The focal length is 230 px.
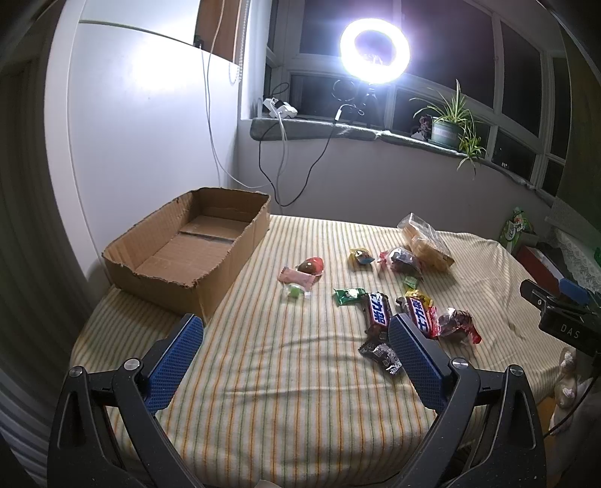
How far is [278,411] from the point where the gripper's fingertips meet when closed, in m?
0.11

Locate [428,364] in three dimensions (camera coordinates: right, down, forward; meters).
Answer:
(0.047, 0.041, 0.065)

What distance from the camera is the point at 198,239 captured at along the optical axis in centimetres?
37.4

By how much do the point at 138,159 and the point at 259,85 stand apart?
2.437 feet

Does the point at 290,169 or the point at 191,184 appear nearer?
the point at 191,184

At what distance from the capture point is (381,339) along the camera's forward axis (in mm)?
226

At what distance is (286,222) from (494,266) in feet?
1.56

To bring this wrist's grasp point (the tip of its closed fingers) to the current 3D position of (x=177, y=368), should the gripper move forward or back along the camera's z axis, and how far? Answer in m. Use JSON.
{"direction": "back", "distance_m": 0.055}

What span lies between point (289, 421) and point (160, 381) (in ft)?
0.46

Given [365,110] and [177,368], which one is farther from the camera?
[365,110]

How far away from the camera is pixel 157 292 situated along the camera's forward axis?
21.6 centimetres

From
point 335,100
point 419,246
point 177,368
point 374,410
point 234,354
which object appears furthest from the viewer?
point 335,100

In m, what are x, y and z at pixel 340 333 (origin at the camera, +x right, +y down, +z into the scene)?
(0.049, 0.093, 0.239)

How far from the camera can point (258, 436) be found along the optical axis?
141 mm

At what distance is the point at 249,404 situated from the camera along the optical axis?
0.17m

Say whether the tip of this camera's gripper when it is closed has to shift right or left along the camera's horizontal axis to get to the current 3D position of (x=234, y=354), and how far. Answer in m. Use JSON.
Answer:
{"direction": "left", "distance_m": 0.061}

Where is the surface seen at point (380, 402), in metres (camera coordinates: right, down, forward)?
(0.078, 0.142, 0.169)

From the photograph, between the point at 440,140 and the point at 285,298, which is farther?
the point at 440,140

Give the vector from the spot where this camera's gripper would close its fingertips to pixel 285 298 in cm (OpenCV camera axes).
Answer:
(-1.3, 2.8, 15.3)

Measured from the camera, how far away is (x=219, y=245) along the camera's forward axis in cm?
36.3

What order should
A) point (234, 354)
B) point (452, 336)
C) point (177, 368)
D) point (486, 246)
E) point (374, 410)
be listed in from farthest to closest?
point (486, 246)
point (452, 336)
point (234, 354)
point (374, 410)
point (177, 368)

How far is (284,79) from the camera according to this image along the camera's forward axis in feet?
3.84

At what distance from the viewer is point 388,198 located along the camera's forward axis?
764mm

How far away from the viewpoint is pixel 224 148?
63.4cm

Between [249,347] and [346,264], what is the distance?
0.20m

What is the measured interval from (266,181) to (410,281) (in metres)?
0.61

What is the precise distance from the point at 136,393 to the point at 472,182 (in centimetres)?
101.5
